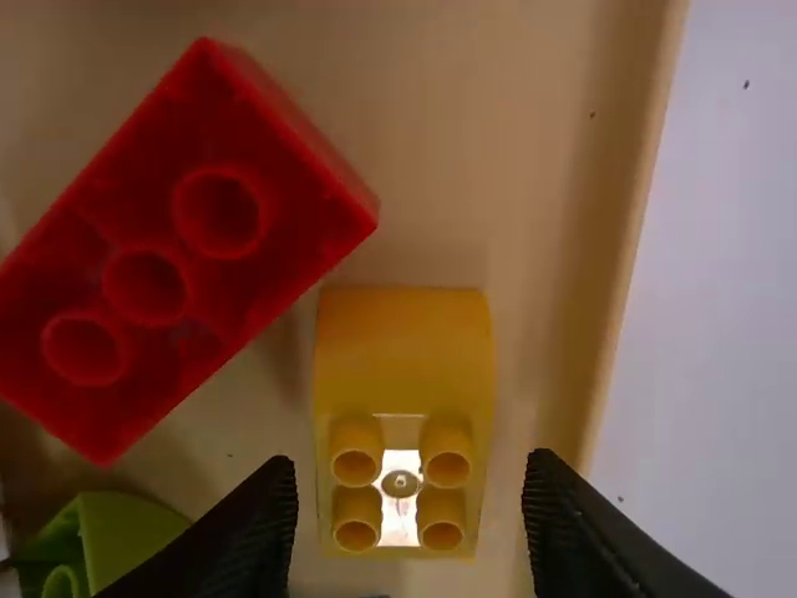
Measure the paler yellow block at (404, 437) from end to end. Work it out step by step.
Real size ≈ 5.2 cm
Endpoints: (404, 288), (404, 556)
Size in pixels = 556 - 288 = 268 px
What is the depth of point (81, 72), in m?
0.082
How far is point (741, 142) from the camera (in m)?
0.090
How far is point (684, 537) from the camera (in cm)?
13.0
